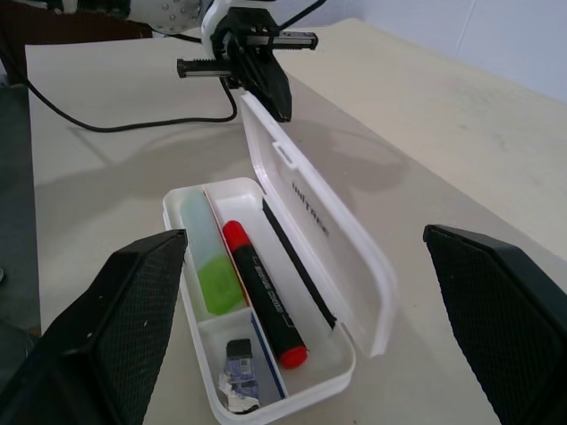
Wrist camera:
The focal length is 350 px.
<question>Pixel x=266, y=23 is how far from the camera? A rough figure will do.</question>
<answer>11 inches.</answer>
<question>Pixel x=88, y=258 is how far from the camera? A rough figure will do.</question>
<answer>11 inches.</answer>
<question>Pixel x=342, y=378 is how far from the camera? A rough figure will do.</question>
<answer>8 inches.</answer>
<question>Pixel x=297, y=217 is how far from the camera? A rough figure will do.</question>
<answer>10 inches.</answer>
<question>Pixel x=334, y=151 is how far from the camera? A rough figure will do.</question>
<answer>16 inches.</answer>
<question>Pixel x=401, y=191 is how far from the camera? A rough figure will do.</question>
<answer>14 inches.</answer>
